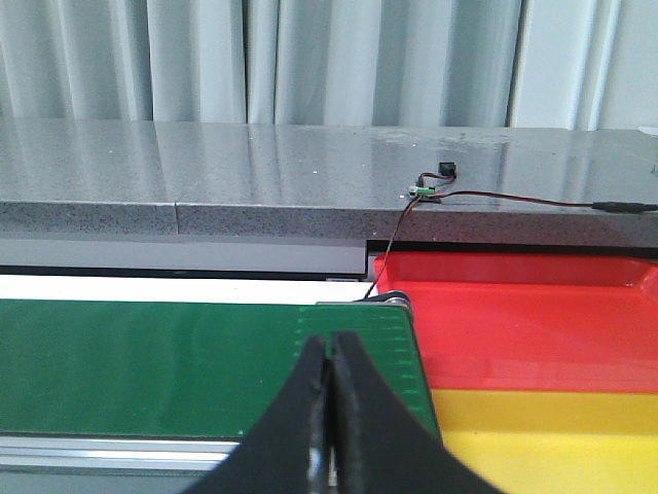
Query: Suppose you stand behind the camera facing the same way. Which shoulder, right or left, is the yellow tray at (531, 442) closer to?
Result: Right.
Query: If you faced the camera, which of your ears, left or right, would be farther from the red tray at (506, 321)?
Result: Right.
